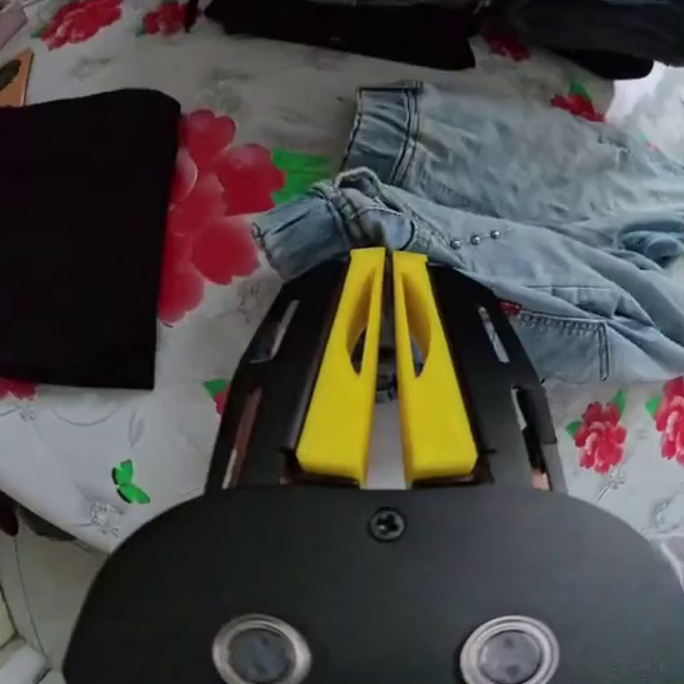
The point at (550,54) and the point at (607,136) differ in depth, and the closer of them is the point at (607,136).
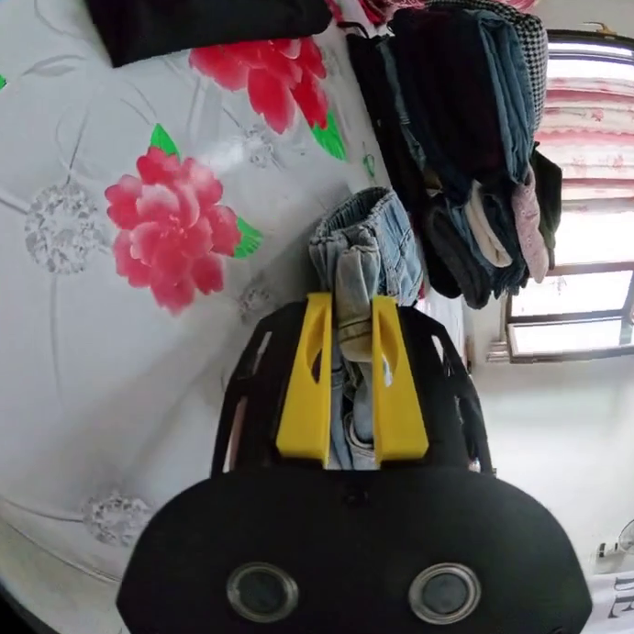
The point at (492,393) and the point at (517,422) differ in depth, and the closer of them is the point at (517,422).
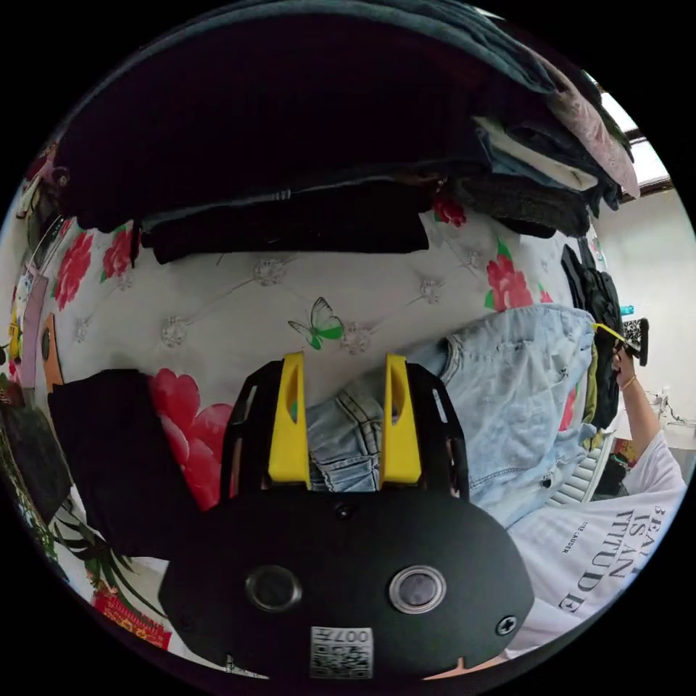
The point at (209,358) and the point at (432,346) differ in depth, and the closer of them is the point at (209,358).
